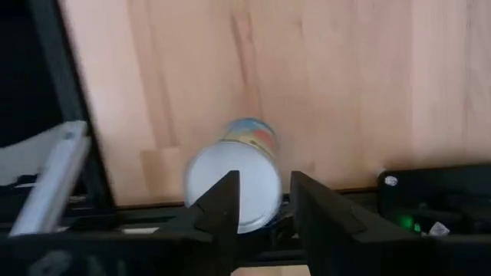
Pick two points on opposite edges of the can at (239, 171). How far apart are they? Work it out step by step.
Physical span ≈ 6.2 cm
Opposite edges: (201, 151), (281, 193)
Span in the image = √((281 − 201)² + (193 − 151)²) = 90 px
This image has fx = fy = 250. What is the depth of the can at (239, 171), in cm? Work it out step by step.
Distance = focal length × physical span ÷ span in the image = 250 × 6.2 ÷ 90 = 17.2 cm
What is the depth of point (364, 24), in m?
0.224
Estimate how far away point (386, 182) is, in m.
0.229
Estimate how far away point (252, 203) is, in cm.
16.8
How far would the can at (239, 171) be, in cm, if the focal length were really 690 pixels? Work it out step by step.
Distance = focal length × physical span ÷ span in the image = 690 × 6.2 ÷ 90 = 47.5 cm
